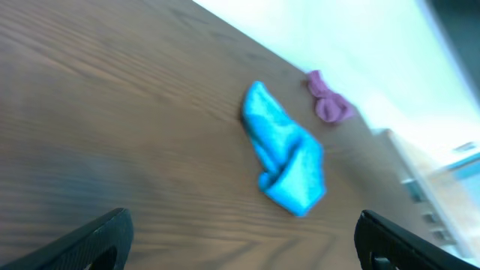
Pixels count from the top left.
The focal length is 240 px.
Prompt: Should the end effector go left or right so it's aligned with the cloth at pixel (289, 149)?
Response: Right.

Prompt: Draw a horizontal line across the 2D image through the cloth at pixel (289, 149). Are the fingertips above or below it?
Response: Below.

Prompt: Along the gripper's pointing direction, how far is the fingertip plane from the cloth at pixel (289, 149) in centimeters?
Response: ~27.5 centimeters.

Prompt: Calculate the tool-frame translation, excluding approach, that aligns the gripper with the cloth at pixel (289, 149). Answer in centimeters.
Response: Right 7.6 centimeters and down 12.3 centimeters.

